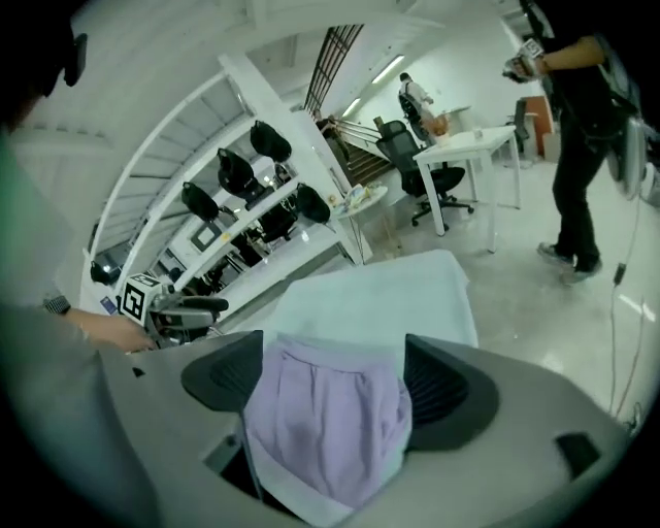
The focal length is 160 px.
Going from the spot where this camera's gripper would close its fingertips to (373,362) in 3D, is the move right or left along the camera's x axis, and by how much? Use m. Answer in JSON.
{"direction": "right", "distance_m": 0.087}

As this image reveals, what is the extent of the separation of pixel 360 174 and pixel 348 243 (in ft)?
10.863

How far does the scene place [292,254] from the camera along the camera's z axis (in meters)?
1.186

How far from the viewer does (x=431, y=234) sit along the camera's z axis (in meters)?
1.400

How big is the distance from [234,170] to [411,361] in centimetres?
91.8

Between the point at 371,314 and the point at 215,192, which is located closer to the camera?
the point at 371,314

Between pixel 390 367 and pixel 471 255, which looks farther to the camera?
pixel 471 255

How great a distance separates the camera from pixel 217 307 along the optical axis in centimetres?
26.9

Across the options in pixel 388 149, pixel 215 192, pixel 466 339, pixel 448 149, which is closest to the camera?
pixel 466 339

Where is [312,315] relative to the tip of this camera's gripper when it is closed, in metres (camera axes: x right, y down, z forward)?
(-0.050, 0.117, 0.361)

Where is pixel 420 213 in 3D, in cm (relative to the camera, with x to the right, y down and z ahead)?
(101.0, -52.9, 159.6)

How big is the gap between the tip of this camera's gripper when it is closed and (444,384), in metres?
0.081

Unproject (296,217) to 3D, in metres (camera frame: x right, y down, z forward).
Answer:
(-0.488, -0.607, 2.106)

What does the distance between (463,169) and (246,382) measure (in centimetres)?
192.3

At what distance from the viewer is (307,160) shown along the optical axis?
1147mm

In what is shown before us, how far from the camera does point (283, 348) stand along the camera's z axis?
405 millimetres

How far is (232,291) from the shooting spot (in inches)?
50.45

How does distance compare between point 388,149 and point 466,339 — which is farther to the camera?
point 388,149

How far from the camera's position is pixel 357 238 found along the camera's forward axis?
147.7cm

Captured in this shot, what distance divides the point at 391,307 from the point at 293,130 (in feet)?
4.645

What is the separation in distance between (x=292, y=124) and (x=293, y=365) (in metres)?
1.534

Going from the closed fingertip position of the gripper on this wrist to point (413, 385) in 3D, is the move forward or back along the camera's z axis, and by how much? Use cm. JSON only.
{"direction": "back", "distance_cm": 3.7}

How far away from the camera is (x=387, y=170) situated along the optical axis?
3451mm

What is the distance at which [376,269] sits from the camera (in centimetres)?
46.6

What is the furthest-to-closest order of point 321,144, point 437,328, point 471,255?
point 321,144
point 471,255
point 437,328

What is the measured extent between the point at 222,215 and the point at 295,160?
2.351 ft

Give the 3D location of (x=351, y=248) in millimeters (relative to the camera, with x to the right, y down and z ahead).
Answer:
(137, -86, 1072)
